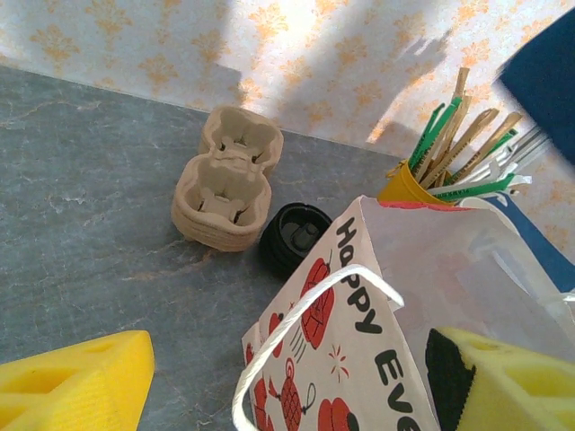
Identify the one closer to the camera: the bag located at [359, 341] or the carrier located at [225, 184]. Reply in plain English.

The bag is nearer the lens.

width of the carrier located at [225, 184]? Reply in plain English.

Something like 105 mm.

How far off is the carrier located at [225, 184] from the bag located at [359, 341]? Reply in plain English.

Best guess: 306 mm.

